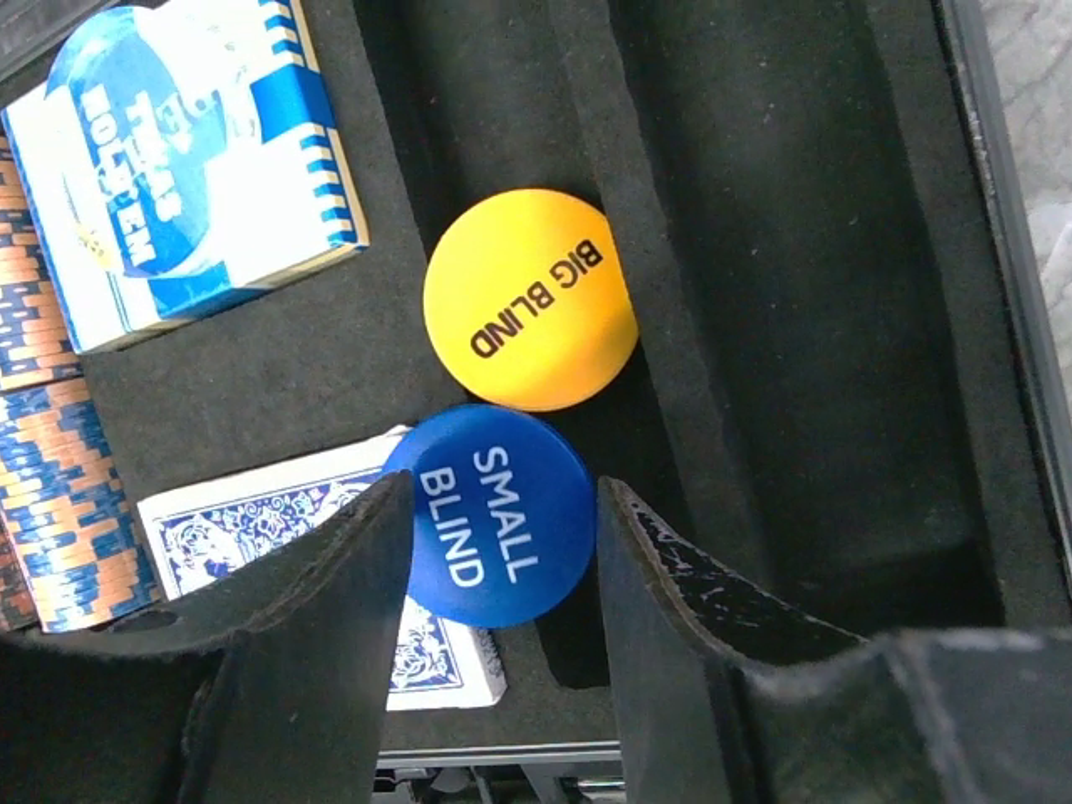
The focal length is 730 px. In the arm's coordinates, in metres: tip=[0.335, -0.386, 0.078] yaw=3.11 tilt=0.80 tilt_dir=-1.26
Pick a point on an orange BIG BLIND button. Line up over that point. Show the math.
Orange BIG BLIND button: at (528, 314)
Where the gripper would land: (504, 491)
Gap right in the picture: about 0.001 m
Gap up in the picture: about 0.036 m
Picture right, in the arm's axes = (cos(yaw), sin(yaw)) = (cos(3.11), sin(3.11)) = (-1.000, 0.032)
Picture up, in the arm's axes = (-sin(yaw), cos(yaw)) = (-0.032, -1.000)
Move = gap right * picture right + gap up * picture up = 0.001 * (-1.000, 0.032) + 0.036 * (-0.032, -1.000) = (-0.002, -0.036) m
Target = tip + move = (0.335, -0.386) + (-0.002, -0.036) = (0.333, -0.422) m
Distance to move = sqrt((-0.002)^2 + (-0.036)^2) = 0.036 m
Lined up already (within 0.02 m)? 0.036 >= 0.02, so no
